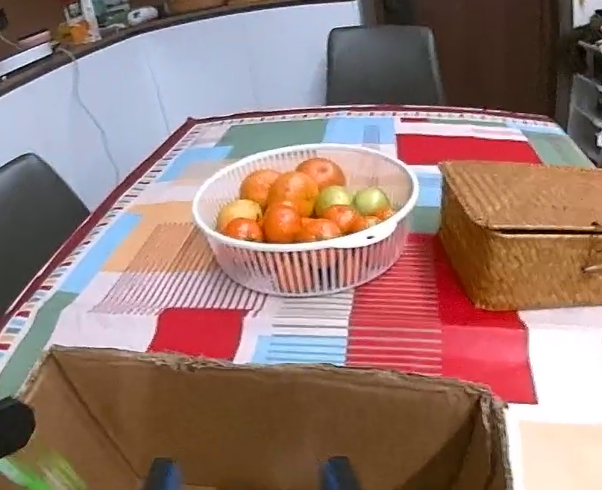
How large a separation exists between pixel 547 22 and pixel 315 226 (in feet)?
7.170

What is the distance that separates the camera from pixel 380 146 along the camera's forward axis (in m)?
0.832

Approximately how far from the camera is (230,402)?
0.719ft

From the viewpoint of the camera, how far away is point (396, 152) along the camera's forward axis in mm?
809

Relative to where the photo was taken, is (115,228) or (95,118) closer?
(115,228)

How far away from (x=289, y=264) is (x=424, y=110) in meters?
0.713

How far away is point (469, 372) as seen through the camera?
377mm

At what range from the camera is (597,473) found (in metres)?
0.276

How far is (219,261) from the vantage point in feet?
1.688

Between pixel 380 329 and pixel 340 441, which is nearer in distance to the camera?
pixel 340 441

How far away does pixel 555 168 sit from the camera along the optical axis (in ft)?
1.669

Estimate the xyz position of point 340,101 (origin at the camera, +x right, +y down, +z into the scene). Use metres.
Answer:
(0.143, -0.505, 1.553)

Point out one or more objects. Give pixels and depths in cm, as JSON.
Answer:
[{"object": "open cardboard box", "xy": [244, 414], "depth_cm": 22.4}, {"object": "closed wicker box", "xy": [553, 235], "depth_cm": 39.2}]

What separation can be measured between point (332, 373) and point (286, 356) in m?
0.222

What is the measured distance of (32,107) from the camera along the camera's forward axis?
3.917ft

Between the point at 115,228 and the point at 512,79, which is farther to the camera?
the point at 512,79

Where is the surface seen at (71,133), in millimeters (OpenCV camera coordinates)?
(-738, -405, 1374)

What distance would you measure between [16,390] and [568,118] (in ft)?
7.957
